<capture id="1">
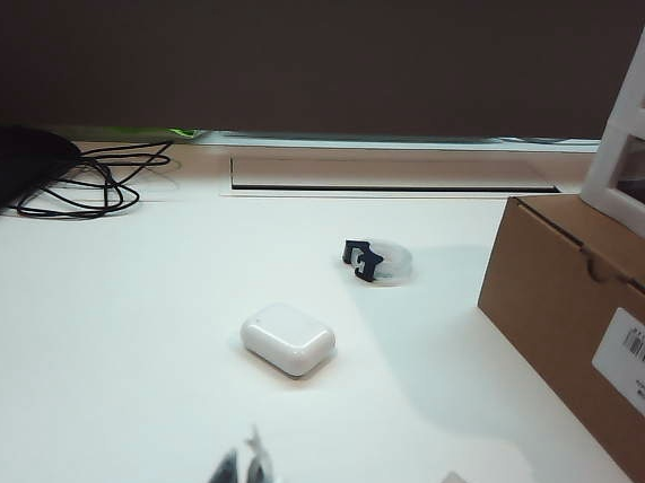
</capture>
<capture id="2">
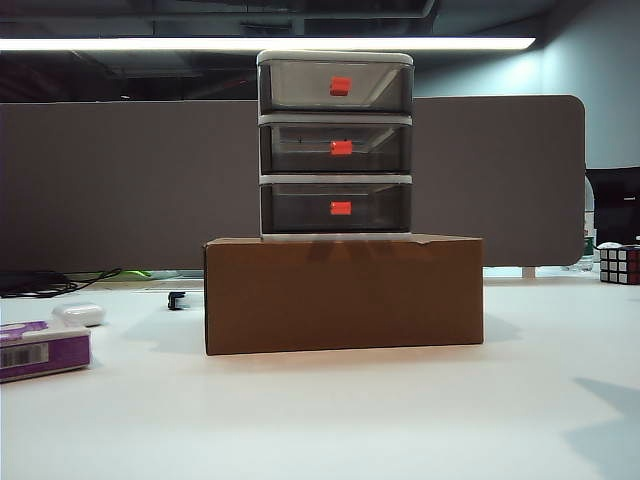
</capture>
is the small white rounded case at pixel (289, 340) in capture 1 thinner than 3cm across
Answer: No
